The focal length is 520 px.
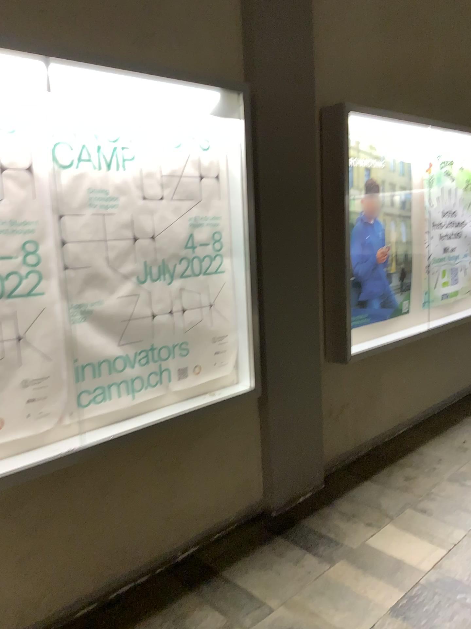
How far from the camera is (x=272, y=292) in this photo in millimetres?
2727

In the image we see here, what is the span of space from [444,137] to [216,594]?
3244 mm

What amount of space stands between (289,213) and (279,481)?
4.82 ft

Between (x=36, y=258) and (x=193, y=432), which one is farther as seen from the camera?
(x=193, y=432)

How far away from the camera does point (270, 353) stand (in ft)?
9.04

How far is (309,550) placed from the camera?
2.55 m

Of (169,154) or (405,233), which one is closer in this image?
(169,154)

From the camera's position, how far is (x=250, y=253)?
2619 mm

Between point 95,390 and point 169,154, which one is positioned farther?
point 169,154

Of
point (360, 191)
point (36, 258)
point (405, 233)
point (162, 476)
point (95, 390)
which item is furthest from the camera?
point (405, 233)

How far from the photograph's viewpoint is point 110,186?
210 cm

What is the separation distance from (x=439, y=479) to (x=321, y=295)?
1333mm

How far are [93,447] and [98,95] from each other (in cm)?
136

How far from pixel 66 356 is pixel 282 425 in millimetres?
1320

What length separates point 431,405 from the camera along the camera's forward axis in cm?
421

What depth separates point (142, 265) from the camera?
2.23 metres

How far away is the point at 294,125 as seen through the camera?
2701mm

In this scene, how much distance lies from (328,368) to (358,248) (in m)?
0.77

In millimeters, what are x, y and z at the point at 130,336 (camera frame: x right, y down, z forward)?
(-443, 123, 2217)

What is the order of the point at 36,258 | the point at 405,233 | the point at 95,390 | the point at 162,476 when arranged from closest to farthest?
the point at 36,258 < the point at 95,390 < the point at 162,476 < the point at 405,233

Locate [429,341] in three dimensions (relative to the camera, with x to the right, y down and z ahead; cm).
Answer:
(153, 27, 412)

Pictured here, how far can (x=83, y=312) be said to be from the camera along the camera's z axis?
2062 mm

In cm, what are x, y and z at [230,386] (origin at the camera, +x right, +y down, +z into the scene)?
(-2, 40, 265)
